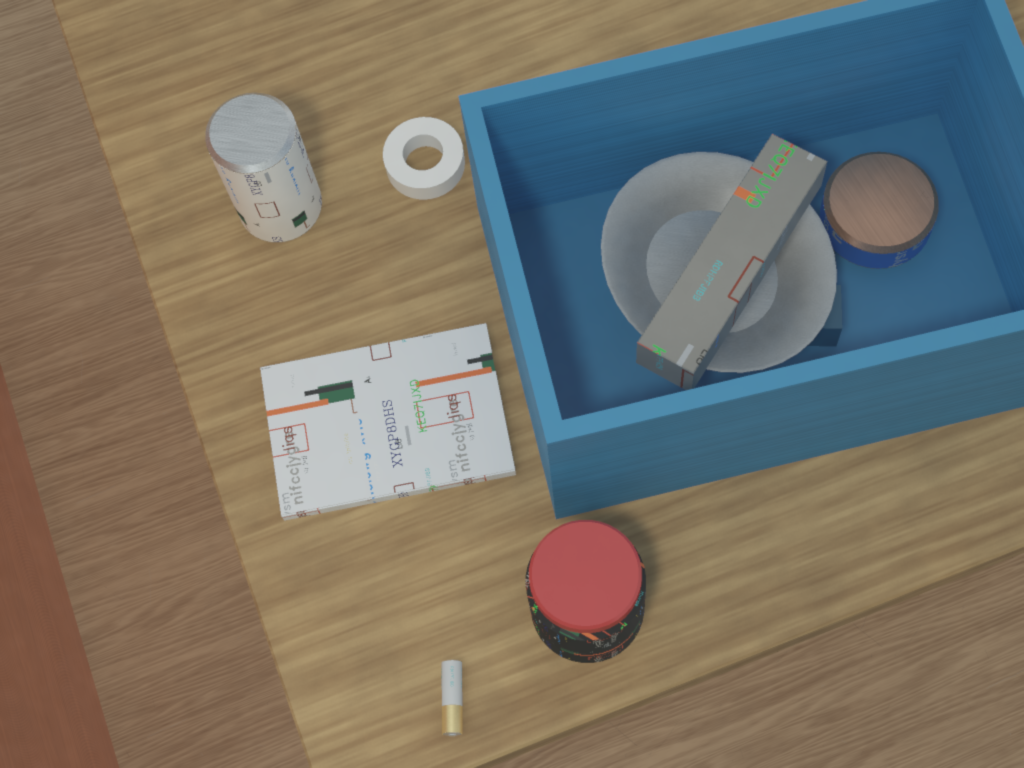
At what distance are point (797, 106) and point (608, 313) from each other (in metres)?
0.208

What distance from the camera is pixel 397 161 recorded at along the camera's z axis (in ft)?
4.267

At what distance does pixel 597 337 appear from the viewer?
125.5 cm

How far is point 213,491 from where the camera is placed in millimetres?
1922

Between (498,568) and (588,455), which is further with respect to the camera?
(498,568)

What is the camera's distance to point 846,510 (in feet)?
3.935

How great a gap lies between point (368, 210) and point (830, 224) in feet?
1.168

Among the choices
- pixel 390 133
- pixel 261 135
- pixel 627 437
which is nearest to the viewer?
pixel 627 437

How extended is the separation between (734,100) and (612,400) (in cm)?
23.6

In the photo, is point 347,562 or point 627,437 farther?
point 347,562

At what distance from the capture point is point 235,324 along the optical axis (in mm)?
1280

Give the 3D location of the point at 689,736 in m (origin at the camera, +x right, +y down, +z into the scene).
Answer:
(0.190, 0.378, 1.792)

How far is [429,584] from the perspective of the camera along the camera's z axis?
119.8cm

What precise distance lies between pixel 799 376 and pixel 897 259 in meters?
0.233

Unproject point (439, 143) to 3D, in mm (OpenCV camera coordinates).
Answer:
(-57, -189, 1309)

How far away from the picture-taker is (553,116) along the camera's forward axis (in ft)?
3.853

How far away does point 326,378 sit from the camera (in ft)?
4.093
